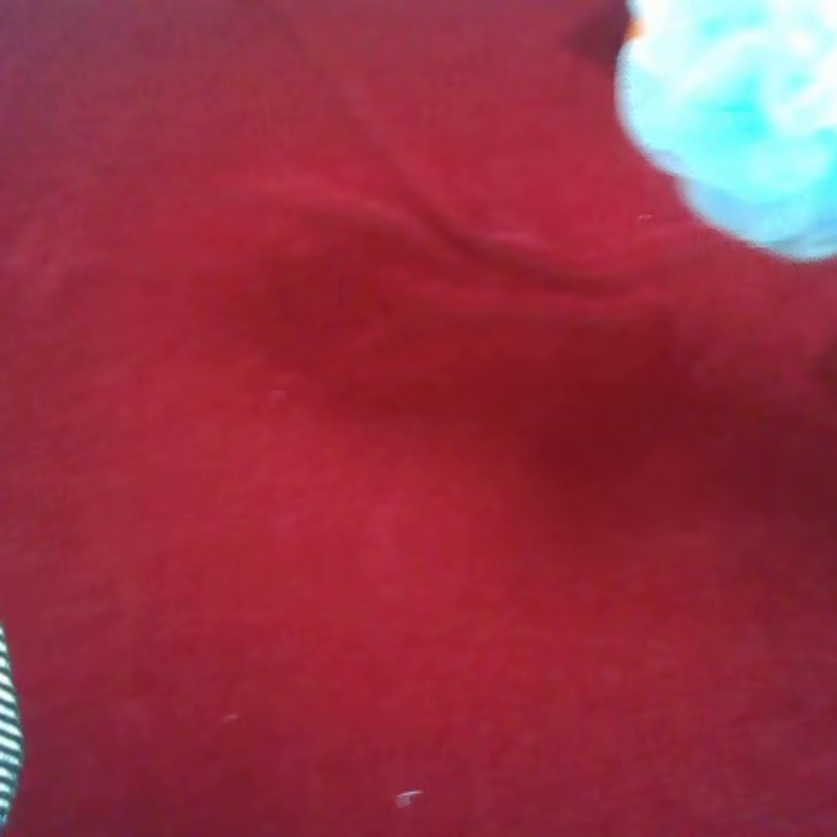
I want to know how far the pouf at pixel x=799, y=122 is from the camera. About 29.1 cm.
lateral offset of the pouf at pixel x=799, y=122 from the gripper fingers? 10.2 cm right.
